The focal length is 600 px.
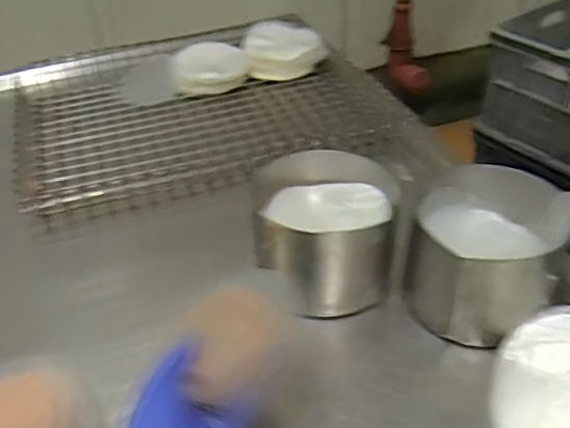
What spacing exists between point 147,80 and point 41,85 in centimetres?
18.5

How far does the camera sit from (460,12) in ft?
7.54

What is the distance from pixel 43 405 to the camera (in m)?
0.49

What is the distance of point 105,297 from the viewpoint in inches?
25.00

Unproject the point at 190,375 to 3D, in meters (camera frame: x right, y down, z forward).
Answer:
(-0.065, 0.112, 0.414)

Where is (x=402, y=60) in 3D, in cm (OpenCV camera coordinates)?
(47.2, -61.9, 240.0)

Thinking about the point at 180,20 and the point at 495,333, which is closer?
the point at 495,333

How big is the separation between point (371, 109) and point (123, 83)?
1.416 ft

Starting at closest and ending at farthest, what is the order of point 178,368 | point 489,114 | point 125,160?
point 178,368, point 125,160, point 489,114

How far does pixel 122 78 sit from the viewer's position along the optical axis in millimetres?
1033

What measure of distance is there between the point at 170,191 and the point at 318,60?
0.40 meters

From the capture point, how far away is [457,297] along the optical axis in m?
0.52

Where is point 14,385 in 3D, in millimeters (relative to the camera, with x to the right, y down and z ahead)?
(-231, 147, 507)

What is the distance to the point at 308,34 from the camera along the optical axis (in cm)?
104.8

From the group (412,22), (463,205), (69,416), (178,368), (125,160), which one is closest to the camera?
(178,368)

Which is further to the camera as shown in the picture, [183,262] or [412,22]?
[412,22]

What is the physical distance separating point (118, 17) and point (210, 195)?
5.307 ft

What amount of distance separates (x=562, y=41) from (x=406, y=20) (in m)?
1.01

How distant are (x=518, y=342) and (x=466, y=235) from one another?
141 mm

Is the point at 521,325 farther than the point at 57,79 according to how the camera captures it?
No

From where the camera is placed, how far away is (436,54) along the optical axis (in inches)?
94.10

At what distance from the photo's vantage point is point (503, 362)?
1.642ft

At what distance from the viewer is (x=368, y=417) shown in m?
0.50
